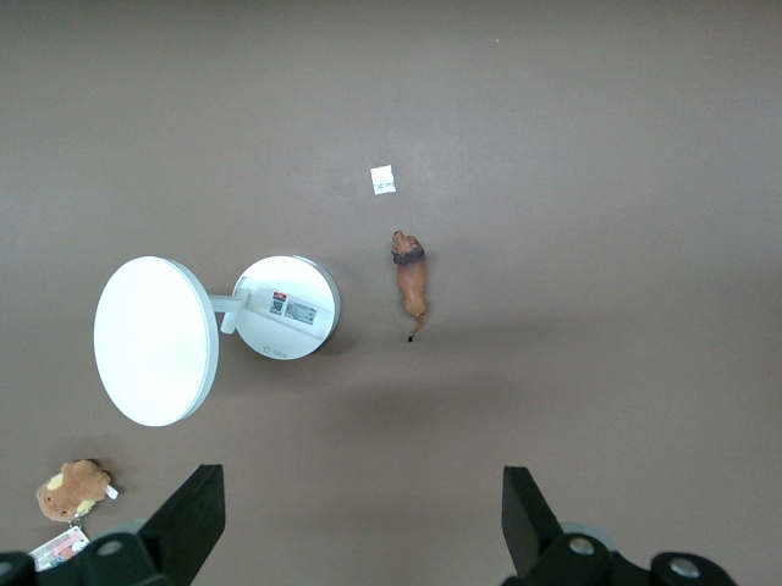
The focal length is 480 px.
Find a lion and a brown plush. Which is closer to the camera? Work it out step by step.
Lion: pixel (412, 281), depth ≈ 50.1 cm
Brown plush: pixel (73, 490), depth ≈ 57.0 cm
Comparison: 50.1 < 57.0
Closer: lion
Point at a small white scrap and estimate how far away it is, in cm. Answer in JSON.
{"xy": [381, 182], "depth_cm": 53.7}
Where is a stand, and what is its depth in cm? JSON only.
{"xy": [287, 309], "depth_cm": 53.2}
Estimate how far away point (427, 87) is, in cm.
52.2
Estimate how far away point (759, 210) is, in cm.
52.1
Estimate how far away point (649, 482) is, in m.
0.566
